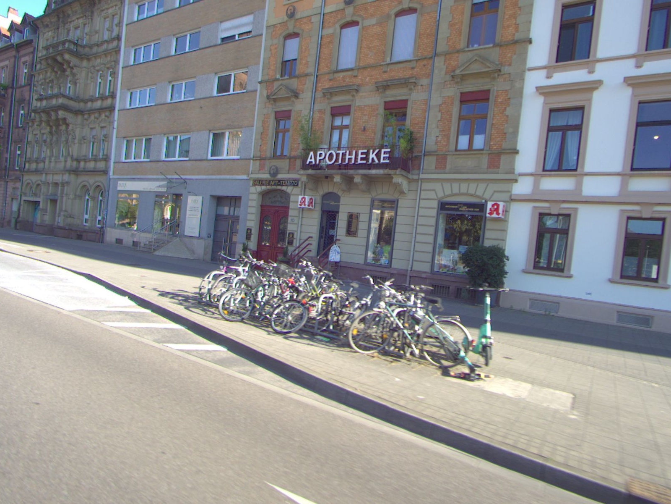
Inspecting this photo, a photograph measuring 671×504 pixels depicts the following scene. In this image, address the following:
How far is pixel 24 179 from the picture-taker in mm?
36829

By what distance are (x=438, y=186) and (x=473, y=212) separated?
1.69 meters

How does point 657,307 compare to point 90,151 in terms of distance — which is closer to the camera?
point 657,307

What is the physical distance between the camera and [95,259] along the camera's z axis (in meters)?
17.7

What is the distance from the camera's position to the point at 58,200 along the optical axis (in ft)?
106

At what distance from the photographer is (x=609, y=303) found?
1263 cm

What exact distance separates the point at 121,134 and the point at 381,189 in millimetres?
20433

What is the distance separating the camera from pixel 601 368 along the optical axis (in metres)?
7.21

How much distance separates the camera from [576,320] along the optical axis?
514 inches

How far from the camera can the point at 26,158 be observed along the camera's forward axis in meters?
37.0

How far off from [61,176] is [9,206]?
33.3ft

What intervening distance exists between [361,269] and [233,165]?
962 centimetres

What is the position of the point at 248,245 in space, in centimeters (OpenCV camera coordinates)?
(-438, -29, 2125)

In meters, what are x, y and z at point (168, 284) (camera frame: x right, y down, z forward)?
(-4.54, 0.86, 11.51)

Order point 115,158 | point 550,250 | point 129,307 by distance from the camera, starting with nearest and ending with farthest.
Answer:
point 129,307
point 550,250
point 115,158

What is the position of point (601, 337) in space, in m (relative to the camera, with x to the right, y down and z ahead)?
(6.91, 2.11, 10.35)

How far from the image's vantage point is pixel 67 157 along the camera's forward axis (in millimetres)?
32524

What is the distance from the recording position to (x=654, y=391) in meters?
5.79

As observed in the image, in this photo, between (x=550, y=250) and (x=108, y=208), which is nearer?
(x=550, y=250)

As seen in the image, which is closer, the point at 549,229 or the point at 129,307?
the point at 129,307

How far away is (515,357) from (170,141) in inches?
981

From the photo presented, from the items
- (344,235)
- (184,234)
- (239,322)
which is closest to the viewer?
(239,322)

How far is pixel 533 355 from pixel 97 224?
103ft
